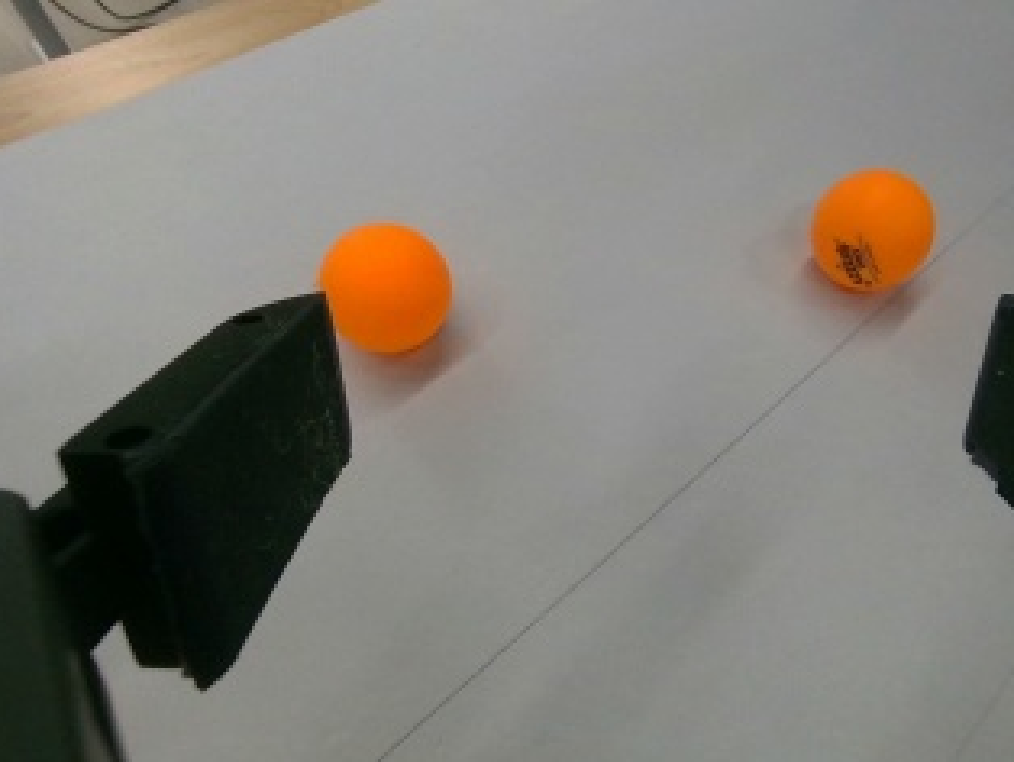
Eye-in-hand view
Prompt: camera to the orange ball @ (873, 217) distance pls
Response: 8.7 in

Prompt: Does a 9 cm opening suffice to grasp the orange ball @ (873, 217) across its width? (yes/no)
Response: Yes

